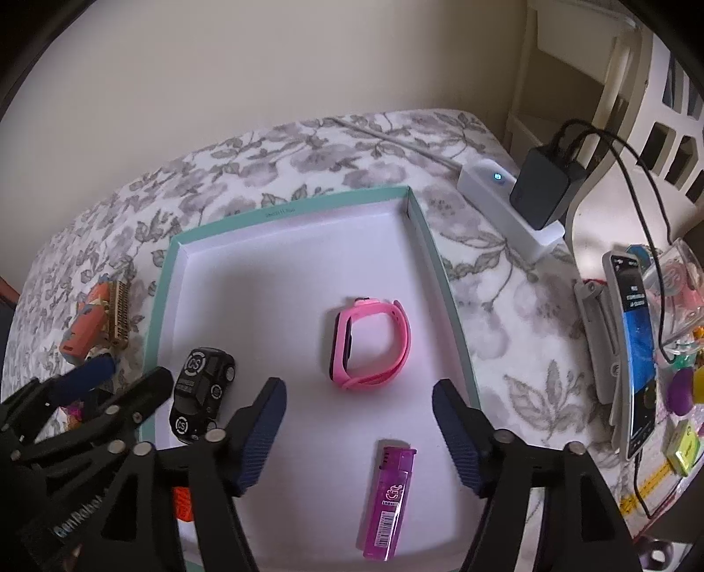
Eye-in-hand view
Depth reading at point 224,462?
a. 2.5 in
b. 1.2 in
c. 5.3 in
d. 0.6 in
a. 2.5 in

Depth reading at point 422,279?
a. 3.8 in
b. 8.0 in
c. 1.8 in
b. 8.0 in

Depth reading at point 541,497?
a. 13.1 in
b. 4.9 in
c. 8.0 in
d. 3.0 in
b. 4.9 in

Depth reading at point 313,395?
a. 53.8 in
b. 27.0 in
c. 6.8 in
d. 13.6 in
c. 6.8 in

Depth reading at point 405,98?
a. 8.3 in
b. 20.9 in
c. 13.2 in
c. 13.2 in

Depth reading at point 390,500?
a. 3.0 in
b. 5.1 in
b. 5.1 in

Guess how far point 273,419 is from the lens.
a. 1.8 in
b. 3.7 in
b. 3.7 in

